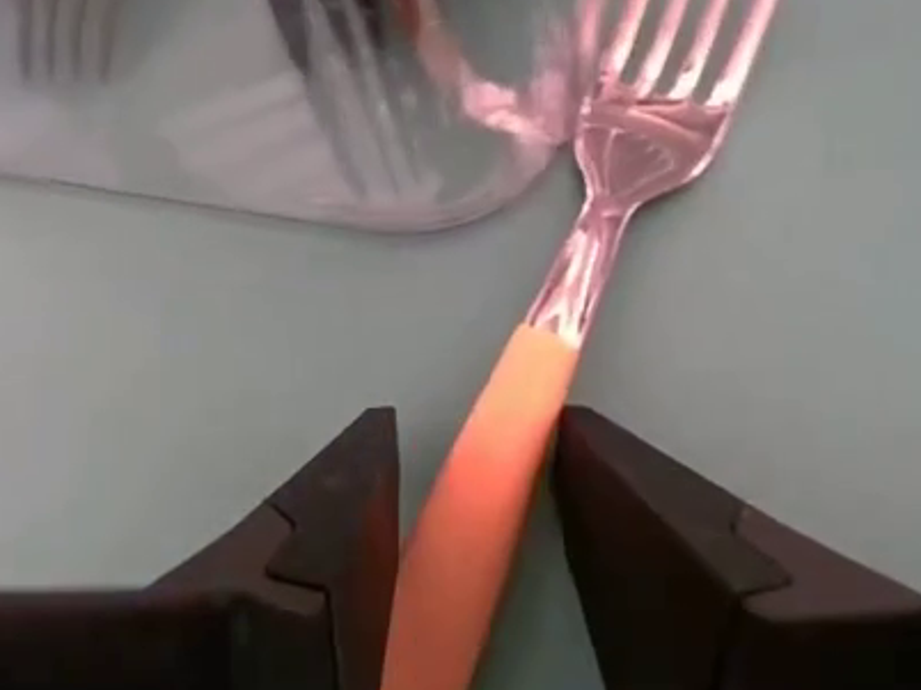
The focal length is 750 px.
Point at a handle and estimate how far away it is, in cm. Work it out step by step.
Location: (470, 523)
Edges: (419, 519), (513, 550)
Size in pixels = sqrt((513 - 419)^2 + (550 - 519)^2) = 99 px
True size ≈ 1.3 cm
Depth = focal length * true size / size in pixels = 750 * 1.3 / 99 = 9.8 cm
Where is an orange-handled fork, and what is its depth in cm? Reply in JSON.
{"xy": [654, 122], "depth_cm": 12.6}
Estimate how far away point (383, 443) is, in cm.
9.1
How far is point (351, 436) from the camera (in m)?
0.092
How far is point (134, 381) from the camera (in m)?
0.127
